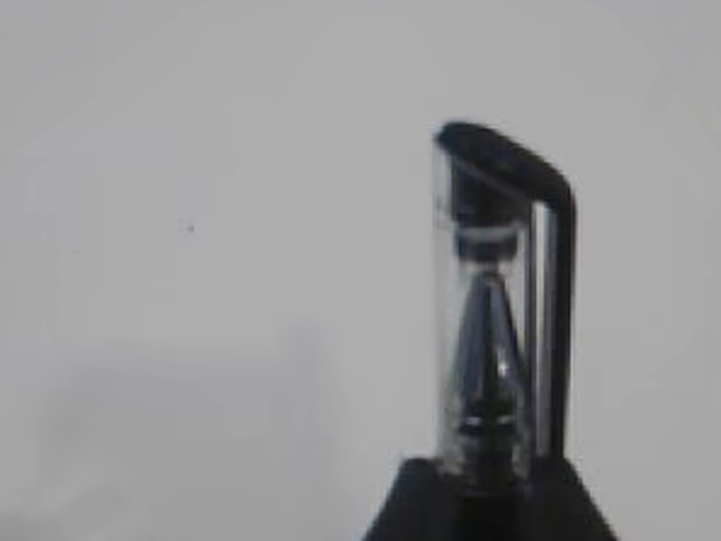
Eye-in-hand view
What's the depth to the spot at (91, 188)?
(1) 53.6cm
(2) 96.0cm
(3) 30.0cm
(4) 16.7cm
(1) 53.6cm

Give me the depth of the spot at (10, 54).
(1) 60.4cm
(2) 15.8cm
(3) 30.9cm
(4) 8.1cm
(1) 60.4cm

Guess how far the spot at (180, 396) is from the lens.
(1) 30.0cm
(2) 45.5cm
(2) 45.5cm

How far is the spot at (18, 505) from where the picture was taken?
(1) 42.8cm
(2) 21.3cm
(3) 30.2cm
(1) 42.8cm

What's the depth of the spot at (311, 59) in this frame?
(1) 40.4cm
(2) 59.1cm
(2) 59.1cm

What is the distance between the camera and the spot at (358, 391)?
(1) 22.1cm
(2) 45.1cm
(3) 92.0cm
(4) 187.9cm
(2) 45.1cm

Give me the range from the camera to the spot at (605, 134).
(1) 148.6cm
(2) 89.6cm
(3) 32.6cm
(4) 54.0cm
(4) 54.0cm

